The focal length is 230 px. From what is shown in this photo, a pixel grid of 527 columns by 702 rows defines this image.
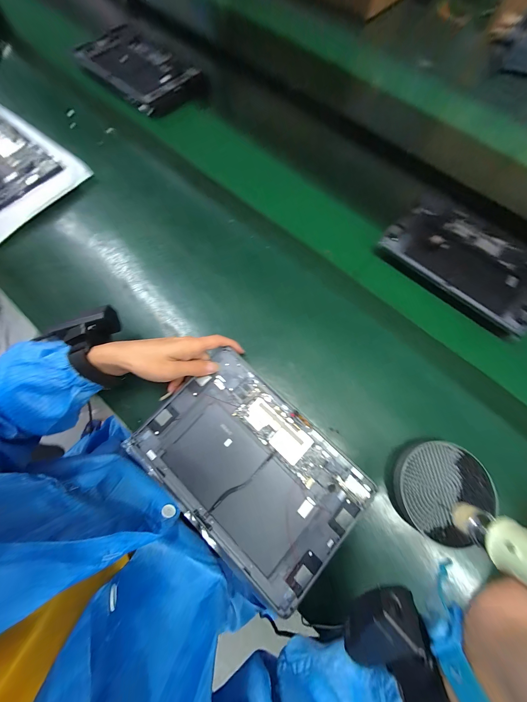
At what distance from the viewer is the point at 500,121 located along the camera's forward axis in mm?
671

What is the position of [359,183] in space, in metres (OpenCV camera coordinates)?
(0.208, -0.363, 0.494)

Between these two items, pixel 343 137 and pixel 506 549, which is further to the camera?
pixel 343 137

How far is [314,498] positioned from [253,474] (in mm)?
76

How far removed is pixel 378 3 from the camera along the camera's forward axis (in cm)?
65.2

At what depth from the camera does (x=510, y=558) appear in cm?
15.6

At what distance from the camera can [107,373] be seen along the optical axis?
279 millimetres

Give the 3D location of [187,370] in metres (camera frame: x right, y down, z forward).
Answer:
(-0.092, 0.024, 0.276)

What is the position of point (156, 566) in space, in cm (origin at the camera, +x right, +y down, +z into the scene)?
(-13.1, 26.4, 27.9)

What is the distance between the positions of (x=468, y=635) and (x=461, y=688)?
2.6cm

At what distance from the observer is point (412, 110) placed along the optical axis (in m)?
0.66

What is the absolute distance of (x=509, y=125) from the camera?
0.66 meters

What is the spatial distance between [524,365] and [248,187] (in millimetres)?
601

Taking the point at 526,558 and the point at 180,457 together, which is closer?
the point at 526,558

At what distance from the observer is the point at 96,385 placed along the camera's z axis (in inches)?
11.24

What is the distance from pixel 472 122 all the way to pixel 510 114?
8.7cm

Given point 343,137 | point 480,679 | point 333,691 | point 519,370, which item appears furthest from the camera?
point 343,137

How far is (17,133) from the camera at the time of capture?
41.8 centimetres

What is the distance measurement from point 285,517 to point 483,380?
0.33 metres

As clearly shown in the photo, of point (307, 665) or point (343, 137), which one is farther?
point (343, 137)

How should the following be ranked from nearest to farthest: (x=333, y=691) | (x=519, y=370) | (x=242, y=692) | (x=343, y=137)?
(x=333, y=691) < (x=242, y=692) < (x=519, y=370) < (x=343, y=137)

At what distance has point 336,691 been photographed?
17.3 cm

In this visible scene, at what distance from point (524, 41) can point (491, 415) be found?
94.2cm
